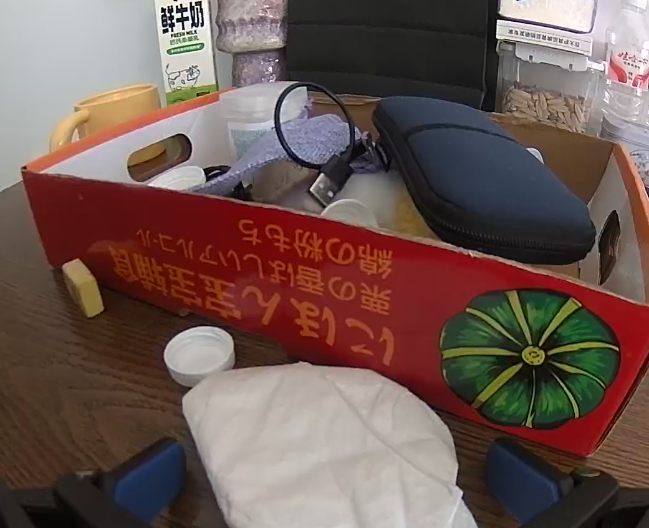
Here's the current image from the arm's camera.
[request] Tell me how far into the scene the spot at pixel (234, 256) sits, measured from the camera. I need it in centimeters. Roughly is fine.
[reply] approx. 18 centimeters
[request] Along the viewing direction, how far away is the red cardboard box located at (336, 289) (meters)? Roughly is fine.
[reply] approx. 0.16 meters
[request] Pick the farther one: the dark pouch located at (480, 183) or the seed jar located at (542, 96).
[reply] the seed jar
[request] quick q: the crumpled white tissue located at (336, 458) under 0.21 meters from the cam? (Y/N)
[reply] Y
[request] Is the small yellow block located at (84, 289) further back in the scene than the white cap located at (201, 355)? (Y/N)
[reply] Y
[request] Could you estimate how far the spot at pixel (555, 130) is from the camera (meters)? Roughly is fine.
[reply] approx. 0.30 meters
